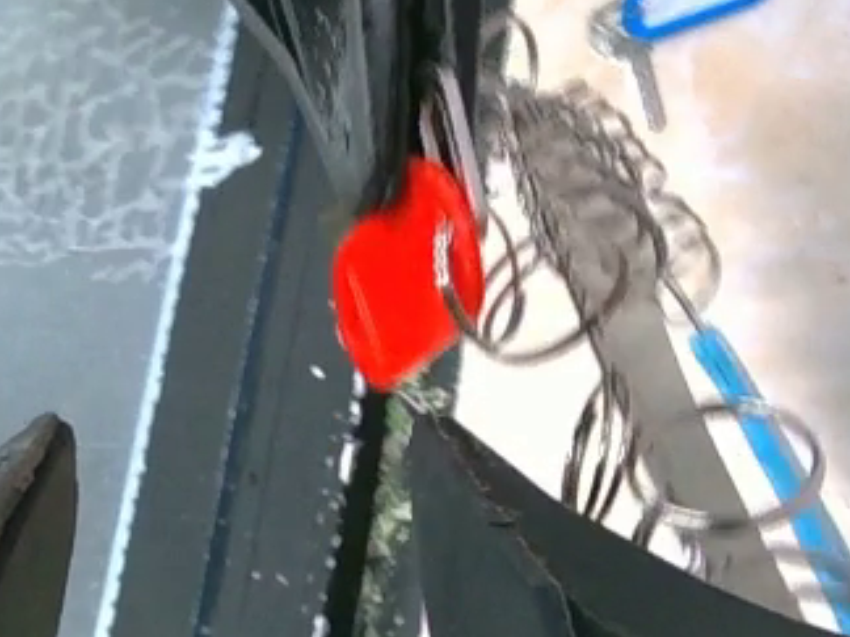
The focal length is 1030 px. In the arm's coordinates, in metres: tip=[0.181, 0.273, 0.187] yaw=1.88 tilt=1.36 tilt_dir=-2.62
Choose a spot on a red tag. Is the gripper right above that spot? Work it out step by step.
Red tag: at (394, 321)
Going straight down, the gripper lands at: (734, 564)
Offset right in the picture ≈ 0.031 m (measured in the arm's xy plane; from this camera angle, the point appears left of the landing spot)
Offset up in the picture ≈ 0.008 m
Picture right, in the arm's axes = (cos(yaw), sin(yaw)) = (cos(1.88), sin(1.88)) = (-0.304, 0.953)
Picture up, in the arm's axes = (-sin(yaw), cos(yaw)) = (-0.953, -0.304)
Move = offset right × picture right + offset up × picture up = 0.031 × (-0.304, 0.953) + 0.008 × (-0.953, -0.304) = (-0.017, 0.027) m
Target = tip + move = (0.181, 0.273) + (-0.017, 0.027) = (0.164, 0.300) m
Length of the move = √((-0.017)² + 0.027²) = 0.032 m
Lined up (within 0.02 m)? 0.032 ≥ 0.02, so no
